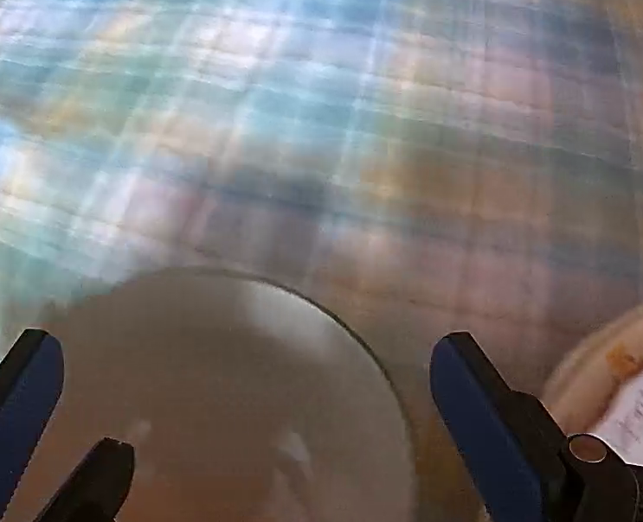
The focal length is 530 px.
**Question:** Of the point at (x=403, y=270) and the point at (x=253, y=60), which one is farther from the camera? Reply in plain English.
**Answer:** The point at (x=253, y=60) sits farther back.

**Question:** how far away is the point at (x=508, y=92) from the camera in this shot
Reply in plain English.
**Answer:** About 28.1 centimeters from the camera.

**Question:** Give me the range from the camera to the point at (x=614, y=198). Reply in plain English.
**Answer:** Approximately 25.0 centimeters.

